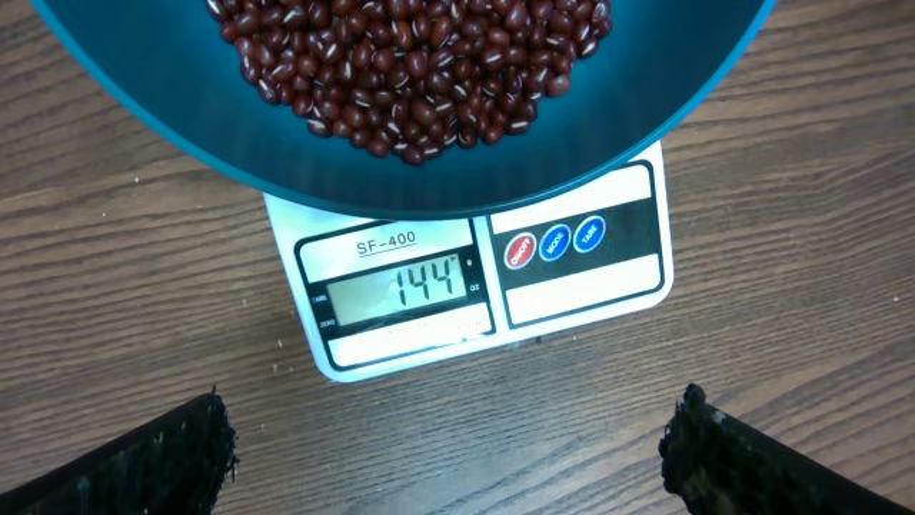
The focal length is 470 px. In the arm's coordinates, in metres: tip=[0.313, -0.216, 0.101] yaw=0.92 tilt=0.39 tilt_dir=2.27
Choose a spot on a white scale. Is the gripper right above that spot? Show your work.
White scale: pixel (421, 292)
Where the gripper would land: (436, 323)
Error right in the picture ≈ -0.006 m
Error up in the picture ≈ 0.013 m
Picture right, in the arm's axes = (cos(yaw), sin(yaw)) = (cos(0.92), sin(0.92)) = (0.606, 0.796)
Picture up, in the arm's axes = (-sin(yaw), cos(yaw)) = (-0.796, 0.606)
Move = error right × picture right + error up × picture up = -0.006 × (0.606, 0.796) + 0.013 × (-0.796, 0.606) = (-0.014, 0.003) m
New position = tip + move = (0.313, -0.216) + (-0.014, 0.003) = (0.299, -0.213) m
Length of the move = √((-0.014)² + 0.003²) = 0.014 m
Lined up (within 0.02 m)? 0.014 < 0.02, so yes
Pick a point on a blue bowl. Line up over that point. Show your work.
Blue bowl: pixel (147, 45)
Where the gripper would land: (436, 323)
Error right in the picture ≈ -0.071 m
Error up in the picture ≈ 0.082 m
Picture right, in the arm's axes = (cos(yaw), sin(yaw)) = (cos(0.92), sin(0.92)) = (0.606, 0.796)
Picture up, in the arm's axes = (-sin(yaw), cos(yaw)) = (-0.796, 0.606)
Move = error right × picture right + error up × picture up = -0.071 × (0.606, 0.796) + 0.082 × (-0.796, 0.606) = (-0.108, -0.007) m
New position = tip + move = (0.313, -0.216) + (-0.108, -0.007) = (0.205, -0.223) m
Length of the move = √((-0.108)² + (-0.007)²) = 0.108 m
Lined up before moving (within 0.02 m)? 0.108 ≥ 0.02, so no
